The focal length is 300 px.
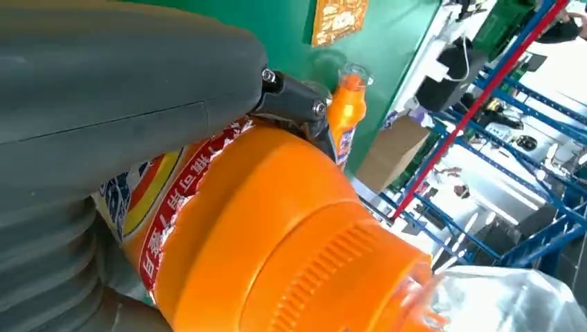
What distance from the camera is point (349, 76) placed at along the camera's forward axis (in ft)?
1.569

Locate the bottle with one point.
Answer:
(276, 227)

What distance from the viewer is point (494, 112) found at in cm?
260.1

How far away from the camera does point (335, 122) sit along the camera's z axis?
509mm

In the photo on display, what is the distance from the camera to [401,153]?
0.848 meters

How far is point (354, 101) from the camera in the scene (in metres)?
0.493
